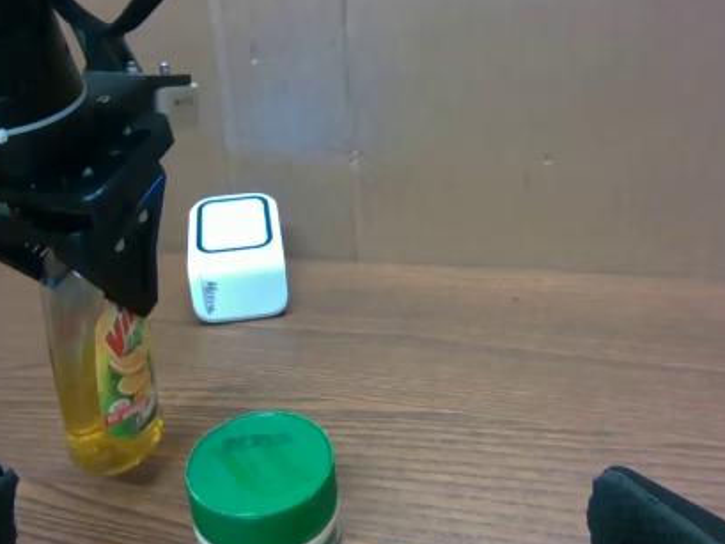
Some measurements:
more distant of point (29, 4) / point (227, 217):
point (227, 217)
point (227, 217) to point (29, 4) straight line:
37.4 centimeters
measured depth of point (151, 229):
28.2 centimeters
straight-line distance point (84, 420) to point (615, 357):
38.6 centimeters
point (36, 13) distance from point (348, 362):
33.6 centimeters
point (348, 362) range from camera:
46.9 centimeters
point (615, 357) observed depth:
46.5 centimeters
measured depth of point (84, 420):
29.6 centimeters
